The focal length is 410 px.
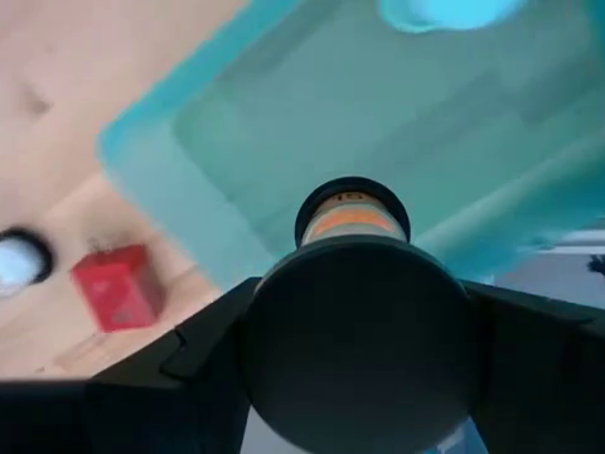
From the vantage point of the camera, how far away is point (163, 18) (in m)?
0.239

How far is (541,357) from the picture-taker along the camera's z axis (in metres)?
0.062

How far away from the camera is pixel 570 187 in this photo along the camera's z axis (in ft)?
0.863

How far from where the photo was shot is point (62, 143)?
0.902ft

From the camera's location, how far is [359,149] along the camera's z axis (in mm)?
266

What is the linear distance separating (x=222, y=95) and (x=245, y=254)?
4.45 inches

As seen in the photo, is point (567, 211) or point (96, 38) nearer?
point (96, 38)

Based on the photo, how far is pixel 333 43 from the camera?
24.0 centimetres

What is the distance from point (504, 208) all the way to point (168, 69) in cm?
23.7

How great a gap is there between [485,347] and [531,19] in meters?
0.227

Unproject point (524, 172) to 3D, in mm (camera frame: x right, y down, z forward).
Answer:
(146, -36, 264)

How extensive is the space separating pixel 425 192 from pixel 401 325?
21.7cm

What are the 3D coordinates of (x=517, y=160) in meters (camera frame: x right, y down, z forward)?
(0.140, -0.043, 0.261)

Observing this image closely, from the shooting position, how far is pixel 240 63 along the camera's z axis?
0.247 meters

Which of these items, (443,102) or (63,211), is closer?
(443,102)

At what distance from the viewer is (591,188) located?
0.259 m

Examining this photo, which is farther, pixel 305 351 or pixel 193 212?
pixel 193 212

